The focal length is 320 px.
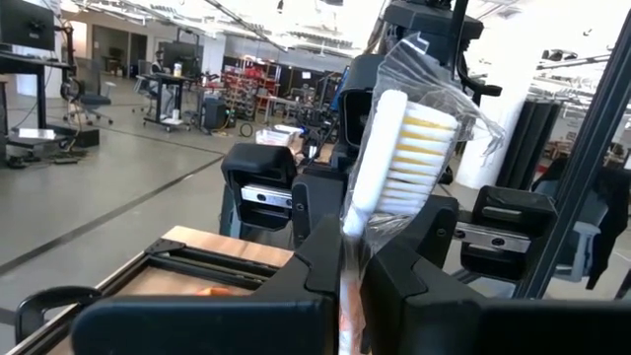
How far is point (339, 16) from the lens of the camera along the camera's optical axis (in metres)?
4.92

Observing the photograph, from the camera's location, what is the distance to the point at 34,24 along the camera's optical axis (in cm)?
312.5

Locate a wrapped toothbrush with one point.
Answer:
(395, 148)

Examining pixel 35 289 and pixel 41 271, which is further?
pixel 41 271

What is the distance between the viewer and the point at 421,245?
16.8cm

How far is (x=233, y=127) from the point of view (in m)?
5.67

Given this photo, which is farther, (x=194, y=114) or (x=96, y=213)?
(x=194, y=114)

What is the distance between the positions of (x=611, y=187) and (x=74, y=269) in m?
3.30

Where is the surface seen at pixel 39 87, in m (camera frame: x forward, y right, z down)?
(3.532, -3.105, -1.038)

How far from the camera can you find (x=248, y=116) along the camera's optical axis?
5.53 m

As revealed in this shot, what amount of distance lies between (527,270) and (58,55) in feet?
15.42

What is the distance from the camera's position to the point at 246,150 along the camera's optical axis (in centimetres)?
20.4

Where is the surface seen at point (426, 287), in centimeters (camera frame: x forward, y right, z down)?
(6.1, 2.1, 2.1)

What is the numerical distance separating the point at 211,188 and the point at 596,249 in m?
3.26

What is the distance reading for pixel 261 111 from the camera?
18.117ft

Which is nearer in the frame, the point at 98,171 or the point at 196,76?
the point at 98,171

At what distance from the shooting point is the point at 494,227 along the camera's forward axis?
18.1 centimetres

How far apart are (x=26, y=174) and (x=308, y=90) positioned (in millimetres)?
3549
